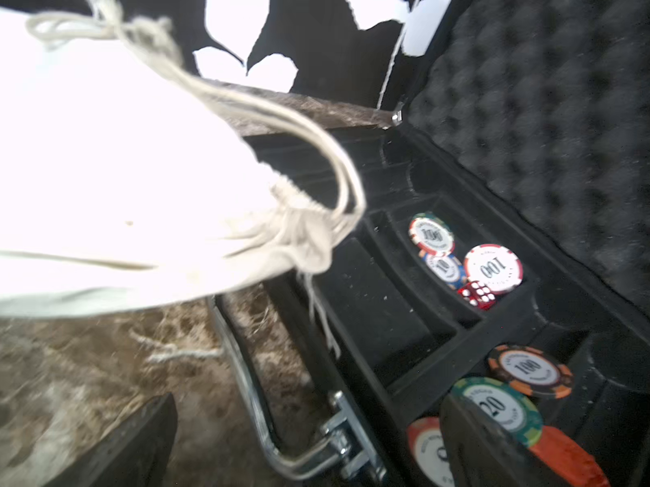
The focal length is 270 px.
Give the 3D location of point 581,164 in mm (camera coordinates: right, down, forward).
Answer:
(188, -54, 218)

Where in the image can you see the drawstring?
(289, 126)

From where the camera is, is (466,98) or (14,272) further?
(466,98)

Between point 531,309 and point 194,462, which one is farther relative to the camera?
point 531,309

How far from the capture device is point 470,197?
0.26 m

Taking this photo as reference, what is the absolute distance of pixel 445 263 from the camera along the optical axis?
22.8cm

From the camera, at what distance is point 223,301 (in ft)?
0.54

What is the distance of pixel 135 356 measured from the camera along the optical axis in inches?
5.24

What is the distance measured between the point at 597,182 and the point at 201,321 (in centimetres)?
28.8

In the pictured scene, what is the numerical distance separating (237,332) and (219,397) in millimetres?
32

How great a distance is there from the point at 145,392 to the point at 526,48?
339mm

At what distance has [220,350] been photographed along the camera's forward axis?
0.483 feet

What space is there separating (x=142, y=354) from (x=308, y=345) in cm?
8.7

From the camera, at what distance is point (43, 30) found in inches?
4.32

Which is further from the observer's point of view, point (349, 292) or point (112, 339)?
point (349, 292)

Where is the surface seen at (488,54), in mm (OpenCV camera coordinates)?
(139, -151, 249)

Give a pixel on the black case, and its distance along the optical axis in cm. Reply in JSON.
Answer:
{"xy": [551, 126], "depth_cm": 22.7}

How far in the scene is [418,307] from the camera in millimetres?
189

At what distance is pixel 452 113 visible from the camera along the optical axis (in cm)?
27.9
